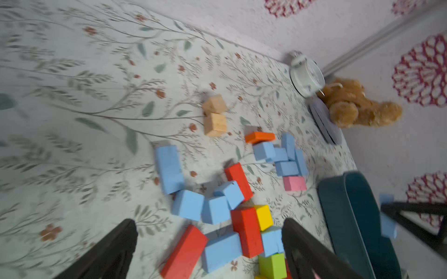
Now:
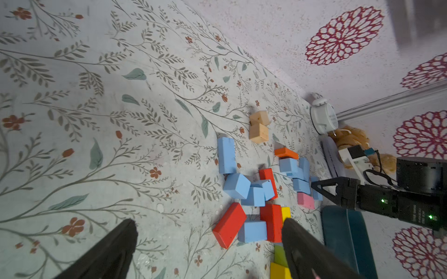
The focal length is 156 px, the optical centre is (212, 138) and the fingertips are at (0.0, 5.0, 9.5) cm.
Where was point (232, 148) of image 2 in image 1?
[175, 157]
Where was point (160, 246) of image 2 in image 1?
out of view
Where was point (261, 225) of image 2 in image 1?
[231, 240]
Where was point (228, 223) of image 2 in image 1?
[179, 257]
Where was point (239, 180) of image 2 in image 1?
[184, 201]
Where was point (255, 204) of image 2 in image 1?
[214, 222]
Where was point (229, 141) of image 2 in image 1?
[169, 150]
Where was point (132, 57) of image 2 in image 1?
out of view
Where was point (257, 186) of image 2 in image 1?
[217, 195]
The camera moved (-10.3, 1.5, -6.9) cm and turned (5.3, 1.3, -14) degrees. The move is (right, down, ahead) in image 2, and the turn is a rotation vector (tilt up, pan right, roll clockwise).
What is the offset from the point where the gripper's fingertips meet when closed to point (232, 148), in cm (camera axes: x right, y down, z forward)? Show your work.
Same point in image 1: (175, 157)
Lens distortion: small
With the camera's turn undone = (175, 157) rotated by (-5.3, -1.3, 14) degrees = (165, 162)
Disparity in x = 165 − 232 = -67 px
Pixels from centre = 165 − 212 = -47 px
Depth = (focal length × move right − pixels from centre × move ahead) / disparity = (156 × (-10.3) − (-47) × (-6.9)) / (-67) = (-1606.8 − 324.3) / (-67) = -1931.1 / (-67) = 28.8 cm
Right of the camera = (x − centre x) × depth / focal length = (232 − 212) × 28.8 / 156 = 3.7 cm
Down from the camera = (y − centre y) × depth / focal length = (148 − 138) × 28.8 / 156 = 1.8 cm
From the fingertips = (right, down, depth) − fingertips = (3.7, 1.8, 28.8) − (0.0, 5.0, 9.5) = (3.7, -3.2, 19.3) cm
Between the fingers? no
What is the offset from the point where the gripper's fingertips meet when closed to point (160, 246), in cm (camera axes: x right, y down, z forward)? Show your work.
Same point in image 1: out of view, so can't triangulate
Estimated depth ≈ 19.2 cm
Right of the camera ≈ -6.3 cm
Down from the camera ≈ 12.5 cm
From the fingertips = (right, down, depth) − fingertips = (-6.3, 12.5, 19.2) − (0.0, 5.0, 9.5) = (-6.3, 7.5, 9.7) cm
Between the fingers? no
